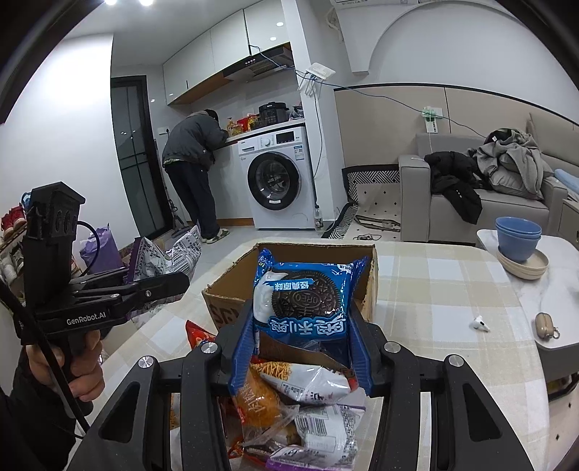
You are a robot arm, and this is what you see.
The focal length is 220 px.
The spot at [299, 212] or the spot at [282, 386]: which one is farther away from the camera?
The spot at [299, 212].

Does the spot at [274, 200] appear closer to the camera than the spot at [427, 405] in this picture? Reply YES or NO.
NO.

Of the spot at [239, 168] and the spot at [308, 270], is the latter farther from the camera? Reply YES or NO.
NO.

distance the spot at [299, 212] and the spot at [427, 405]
Roughly 2.36 m.

